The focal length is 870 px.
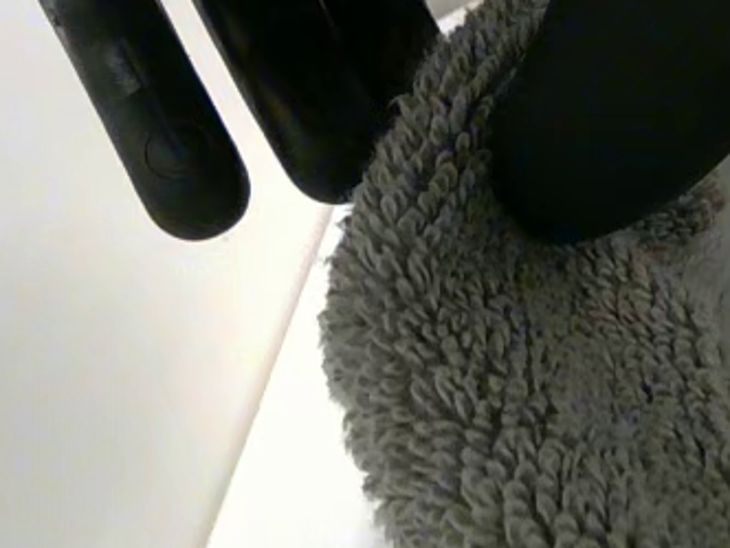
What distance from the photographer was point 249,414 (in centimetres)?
35.4

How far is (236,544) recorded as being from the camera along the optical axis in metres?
0.300

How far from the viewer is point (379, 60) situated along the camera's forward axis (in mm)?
140

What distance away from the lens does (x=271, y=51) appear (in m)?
0.129

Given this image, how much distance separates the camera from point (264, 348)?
1.234 ft

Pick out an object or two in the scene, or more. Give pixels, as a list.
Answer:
- towel (660,509)

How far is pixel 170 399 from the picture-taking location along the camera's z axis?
32.4 cm

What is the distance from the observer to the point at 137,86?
0.125 meters
